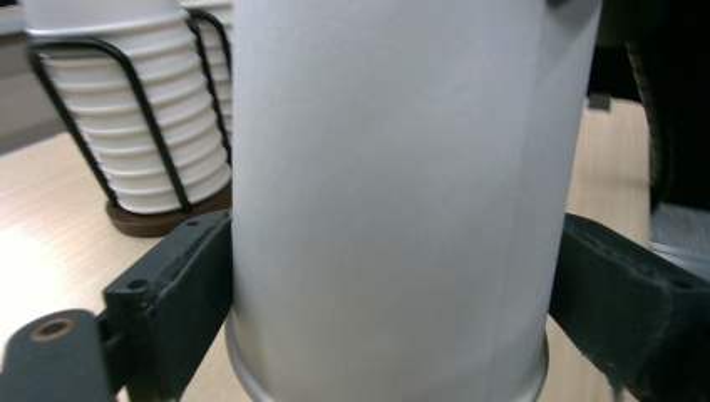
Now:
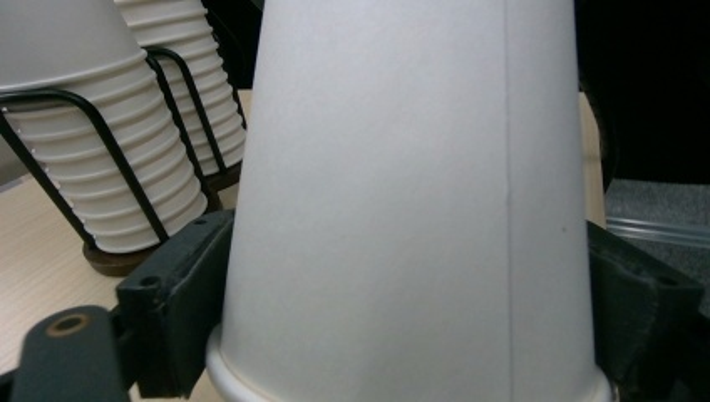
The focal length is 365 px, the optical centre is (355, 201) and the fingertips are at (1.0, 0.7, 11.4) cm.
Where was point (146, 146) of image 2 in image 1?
[177, 108]
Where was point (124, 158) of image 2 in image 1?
[155, 117]
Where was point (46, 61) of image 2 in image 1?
[88, 8]
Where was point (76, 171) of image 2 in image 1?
[106, 125]
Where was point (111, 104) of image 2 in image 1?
[147, 60]
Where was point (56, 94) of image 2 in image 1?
[94, 44]
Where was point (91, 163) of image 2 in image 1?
[122, 118]
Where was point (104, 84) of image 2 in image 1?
[142, 39]
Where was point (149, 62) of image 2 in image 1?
[189, 24]
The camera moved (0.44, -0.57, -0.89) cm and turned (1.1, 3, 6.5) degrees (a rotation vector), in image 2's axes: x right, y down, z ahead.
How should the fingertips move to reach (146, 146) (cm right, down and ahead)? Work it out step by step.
Match in image 1: (177, 108)
Lens distortion: small
Without the rotation = (177, 108) rotated by (-1.1, -3, -6.5) degrees = (144, 135)
Shift in y = 135 − 146 = -11 px
Pixels from centre = 135 − 201 = -66 px
Depth = (focal length × move down − pixels from centre × move ahead) / shift = (365 × (-0.57) − (-66) × (-0.89)) / (-11) = (-208.05 − 58.74) / (-11) = -266.79 / (-11) = 24.3 cm
Right of the camera = (x − centre x) × depth / focal length = (146 − 355) × 24.3 / 365 = -13.9 cm
Down from the camera = (y − centre y) × depth / focal length = (146 − 201) × 24.3 / 365 = -3.7 cm
From the fingertips = (right, down, depth) − fingertips = (-13.9, -3.7, 24.3) − (1.0, 0.7, 11.4) = (-14.9, -4.4, 12.9) cm
Between the fingers? no
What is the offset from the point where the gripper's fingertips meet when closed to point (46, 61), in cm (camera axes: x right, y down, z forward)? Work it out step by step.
Match in image 1: (88, 8)
Lens distortion: small
Without the rotation = (88, 8) rotated by (-1.1, -3, -6.5) degrees = (39, 42)
Shift in y = 42 − 61 = -19 px
Pixels from centre = 42 − 201 = -159 px
Depth = (focal length × move down − pixels from centre × move ahead) / shift = (365 × (-0.57) − (-159) × (-0.89)) / (-19) = (-208.05 − 141.51) / (-19) = -349.56 / (-19) = 18.4 cm
Right of the camera ≈ -15.8 cm
Down from the camera ≈ -7.1 cm
From the fingertips = (right, down, depth) − fingertips = (-15.8, -7.1, 18.4) − (1.0, 0.7, 11.4) = (-16.8, -7.8, 7.0) cm
Between the fingers? no
